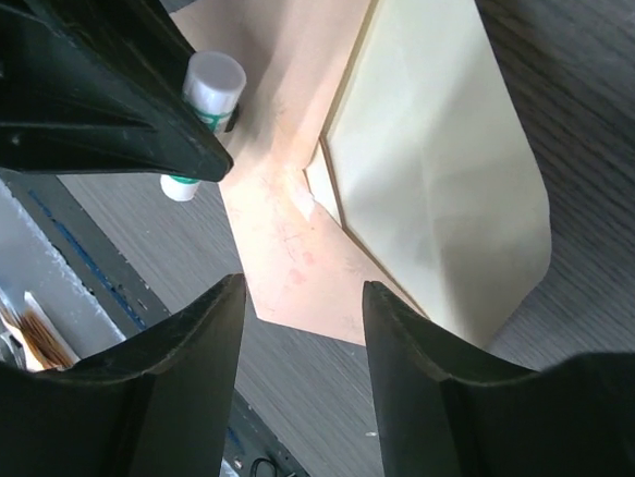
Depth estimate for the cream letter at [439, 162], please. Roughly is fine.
Depth: 14 cm.
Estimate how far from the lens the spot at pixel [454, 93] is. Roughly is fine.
The camera is 13 cm from the spot at pixel [454, 93].
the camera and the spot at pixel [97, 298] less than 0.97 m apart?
yes
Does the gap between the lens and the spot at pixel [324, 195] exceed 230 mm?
no
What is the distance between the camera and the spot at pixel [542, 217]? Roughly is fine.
Somewhere near 13 cm.
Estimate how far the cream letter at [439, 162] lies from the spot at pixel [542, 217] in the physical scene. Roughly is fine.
Close to 4 cm.
